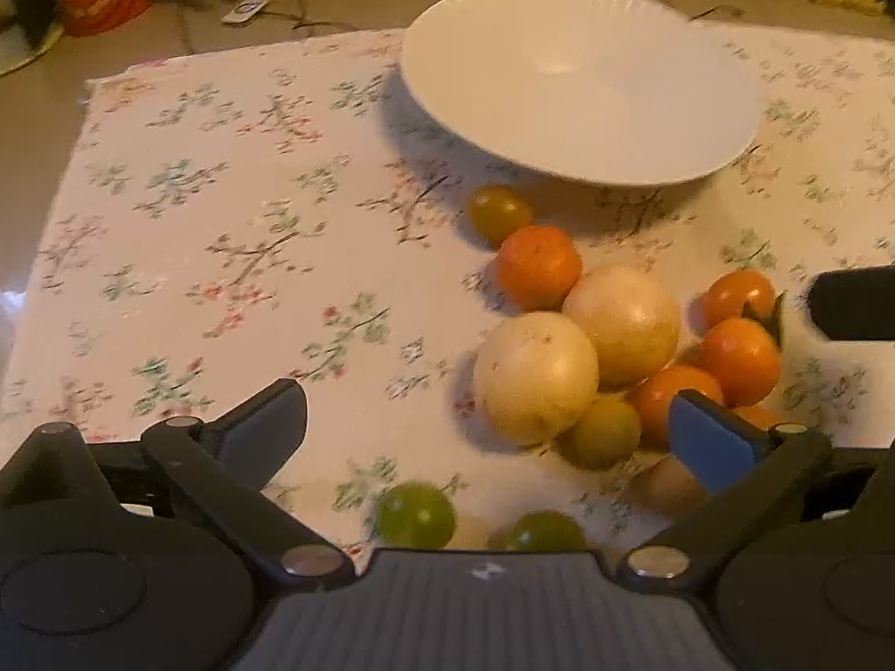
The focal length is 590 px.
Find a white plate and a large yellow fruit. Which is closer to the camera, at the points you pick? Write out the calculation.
White plate: at (559, 76), depth ≈ 37.2 cm
Large yellow fruit: at (537, 364), depth ≈ 20.5 cm
Comparison: 20.5 < 37.2
Closer: large yellow fruit
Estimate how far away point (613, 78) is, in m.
0.371
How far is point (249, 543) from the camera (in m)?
0.062
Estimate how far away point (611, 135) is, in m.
0.336
